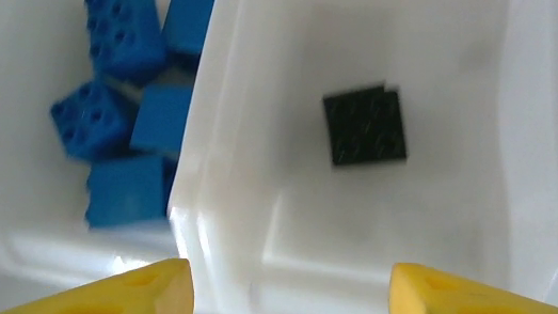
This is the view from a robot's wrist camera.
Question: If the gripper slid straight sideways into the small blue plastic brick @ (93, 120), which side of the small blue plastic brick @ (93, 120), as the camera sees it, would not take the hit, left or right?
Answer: Left.

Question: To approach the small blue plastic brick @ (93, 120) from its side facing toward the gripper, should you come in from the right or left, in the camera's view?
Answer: Right.

